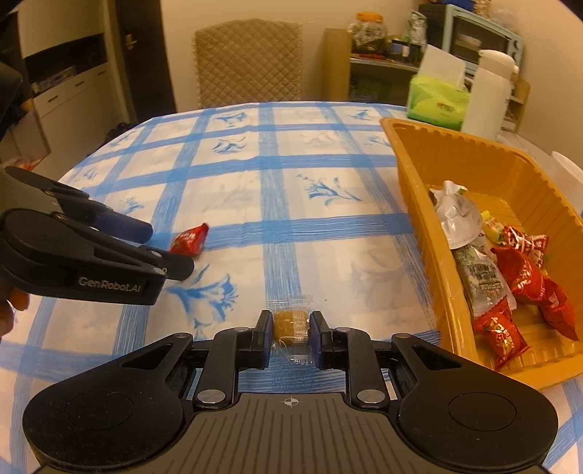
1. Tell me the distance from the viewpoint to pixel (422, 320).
0.171 m.
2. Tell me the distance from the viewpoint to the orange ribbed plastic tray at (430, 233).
0.137 m.
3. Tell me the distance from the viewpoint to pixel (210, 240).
0.225 m.
